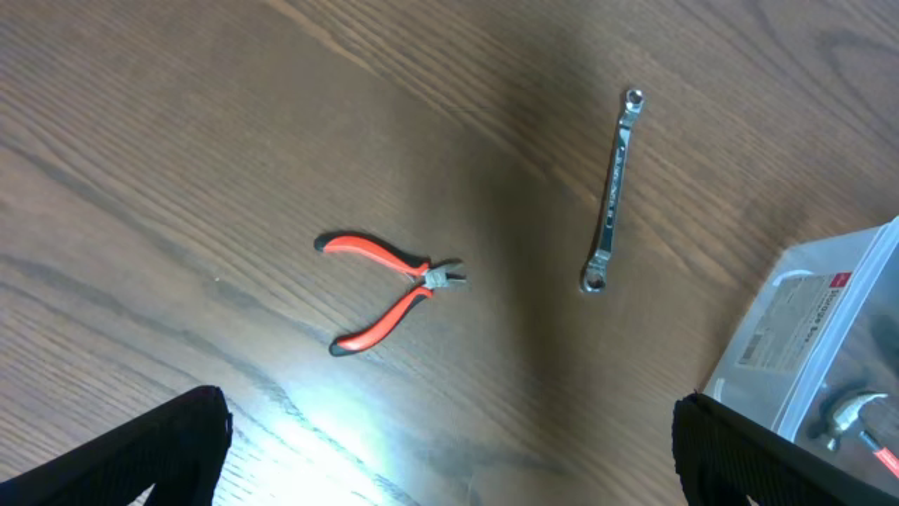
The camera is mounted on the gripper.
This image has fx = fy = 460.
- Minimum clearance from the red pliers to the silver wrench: 9.1cm
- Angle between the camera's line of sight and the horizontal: 81 deg
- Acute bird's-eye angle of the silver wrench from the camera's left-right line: 75 deg
